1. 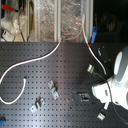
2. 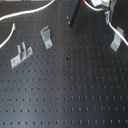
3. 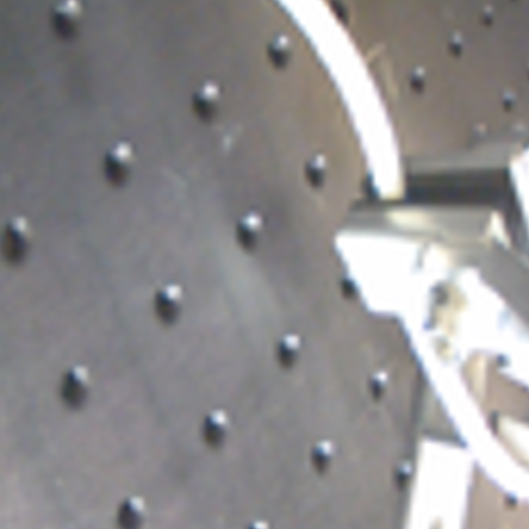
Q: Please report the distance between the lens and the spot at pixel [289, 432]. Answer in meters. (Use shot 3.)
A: I'd say 0.158 m.
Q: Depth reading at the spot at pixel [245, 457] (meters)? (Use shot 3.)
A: 0.150 m, roughly.
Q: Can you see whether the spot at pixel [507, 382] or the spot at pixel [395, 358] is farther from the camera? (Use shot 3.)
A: The spot at pixel [507, 382], by depth.
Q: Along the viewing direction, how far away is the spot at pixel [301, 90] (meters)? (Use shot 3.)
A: Around 0.161 m.
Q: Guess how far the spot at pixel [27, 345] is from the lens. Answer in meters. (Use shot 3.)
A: I'd say 0.117 m.
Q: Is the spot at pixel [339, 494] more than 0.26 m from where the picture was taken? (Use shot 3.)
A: no
